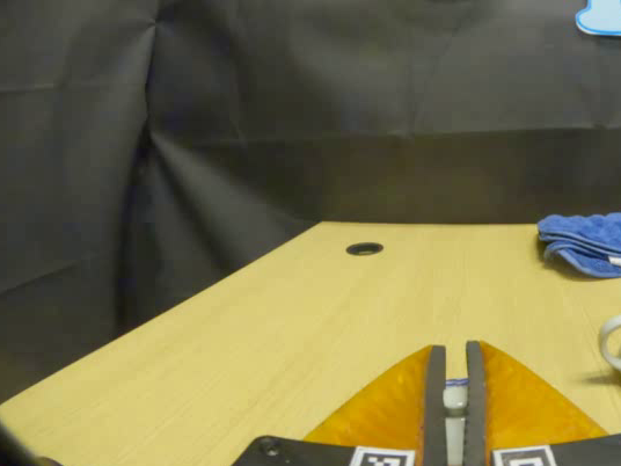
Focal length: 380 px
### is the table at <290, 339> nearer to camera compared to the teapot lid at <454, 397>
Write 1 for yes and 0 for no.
0

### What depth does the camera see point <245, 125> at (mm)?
Depth: 714 mm.

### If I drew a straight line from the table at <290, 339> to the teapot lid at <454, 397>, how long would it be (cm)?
About 25.1 cm.

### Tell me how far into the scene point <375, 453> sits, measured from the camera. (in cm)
About 7.1 cm.

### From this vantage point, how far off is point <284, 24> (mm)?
612 mm, roughly.

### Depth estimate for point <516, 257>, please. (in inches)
About 17.6 in.

